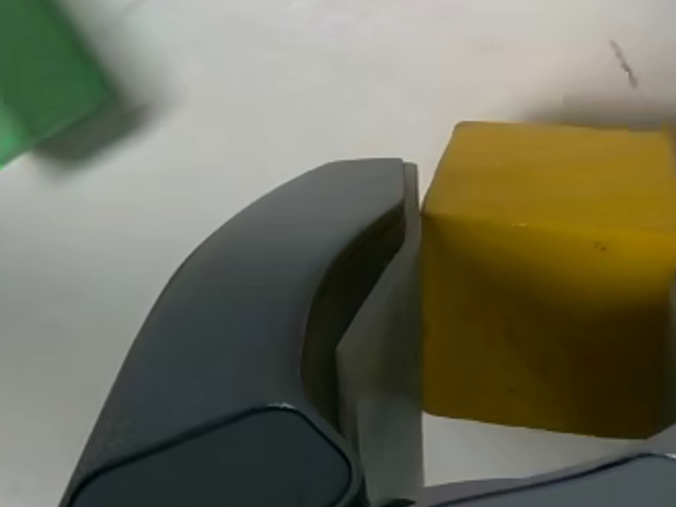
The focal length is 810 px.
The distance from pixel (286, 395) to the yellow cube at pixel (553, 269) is 5 cm.
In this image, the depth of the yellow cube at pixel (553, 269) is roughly 11 cm.
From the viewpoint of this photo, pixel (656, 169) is 12 cm away.
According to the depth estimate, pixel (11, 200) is 23 cm from the camera.
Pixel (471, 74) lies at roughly 17 cm from the camera.
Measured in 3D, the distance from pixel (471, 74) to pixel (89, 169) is 10 cm.
